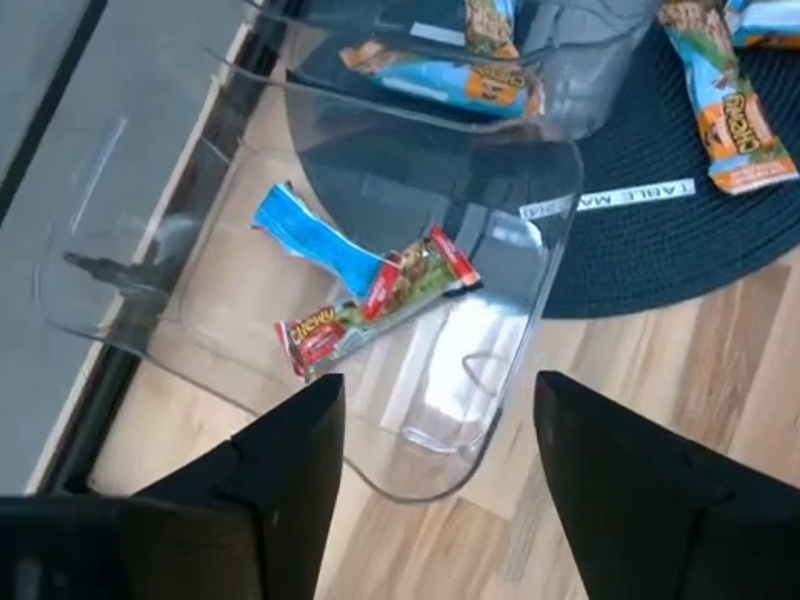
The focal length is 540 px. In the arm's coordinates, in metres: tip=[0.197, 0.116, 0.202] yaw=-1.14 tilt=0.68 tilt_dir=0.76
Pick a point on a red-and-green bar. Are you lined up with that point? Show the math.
Red-and-green bar: pixel (420, 280)
Where the gripper would land if lowered straight down: (507, 441)
Offset right in the image ≈ -0.042 m
Offset up in the image ≈ 0.089 m
Image right, in the arm's axes = (cos(yaw), sin(yaw)) = (cos(-1.14), sin(-1.14)) = (0.418, -0.909)
Image up, in the arm's axes = (-sin(yaw), cos(yaw)) = (0.909, 0.418)
Move = offset right × image right + offset up × image up = -0.042 × (0.418, -0.909) + 0.089 × (0.909, 0.418) = (0.063, 0.075) m
Target = tip + move = (0.197, 0.116) + (0.063, 0.075) = (0.260, 0.191) m
Length of the move = √(0.063² + 0.075²) = 0.098 m
Lined up (within 0.02 m)? 0.098 ≥ 0.02, so no
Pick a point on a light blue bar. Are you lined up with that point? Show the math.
Light blue bar: pixel (310, 237)
Where the gripper would land if lowered straight down: (507, 441)
Offset right in the image ≈ -0.108 m
Offset up in the image ≈ 0.119 m
Image right, in the arm's axes = (cos(yaw), sin(yaw)) = (cos(-1.14), sin(-1.14)) = (0.418, -0.909)
Image up, in the arm's axes = (-sin(yaw), cos(yaw)) = (0.909, 0.418)
Move = offset right × image right + offset up × image up = -0.108 × (0.418, -0.909) + 0.119 × (0.909, 0.418) = (0.063, 0.148) m
Target = tip + move = (0.197, 0.116) + (0.063, 0.148) = (0.260, 0.264) m
Length of the move = √(0.063² + 0.148²) = 0.161 m
Lined up (within 0.02 m)? 0.161 ≥ 0.02, so no
